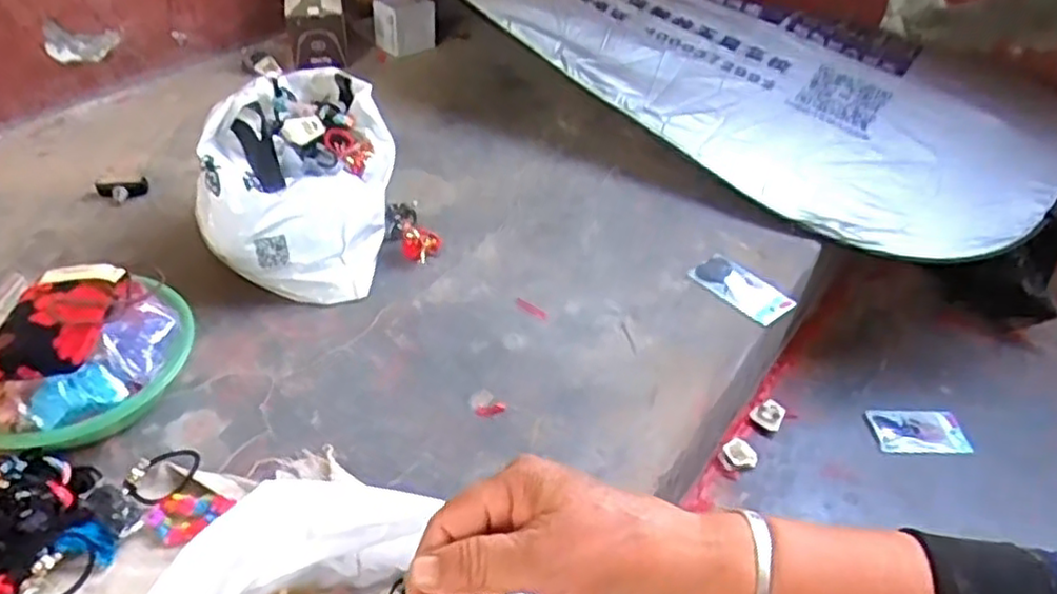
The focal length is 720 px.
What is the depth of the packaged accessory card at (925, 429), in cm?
106.4
